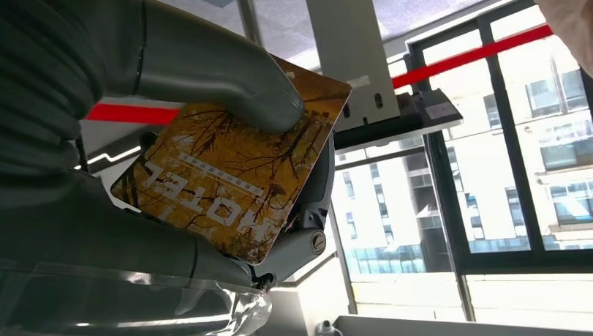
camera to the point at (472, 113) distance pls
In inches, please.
118.8 inches
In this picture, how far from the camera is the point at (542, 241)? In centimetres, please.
278.1 centimetres
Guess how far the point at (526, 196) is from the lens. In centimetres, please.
282.2 centimetres
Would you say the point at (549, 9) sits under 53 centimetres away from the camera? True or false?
false
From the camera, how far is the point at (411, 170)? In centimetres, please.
340.6 centimetres
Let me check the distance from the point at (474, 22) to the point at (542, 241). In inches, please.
80.8 inches
